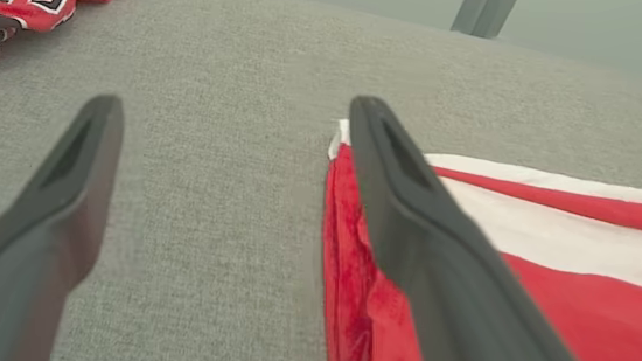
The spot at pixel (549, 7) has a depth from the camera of 81 cm.
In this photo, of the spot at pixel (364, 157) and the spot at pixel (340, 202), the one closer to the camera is the spot at pixel (364, 157).
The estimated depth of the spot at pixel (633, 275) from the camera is 29 cm.
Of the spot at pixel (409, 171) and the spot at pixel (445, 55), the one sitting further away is the spot at pixel (445, 55).
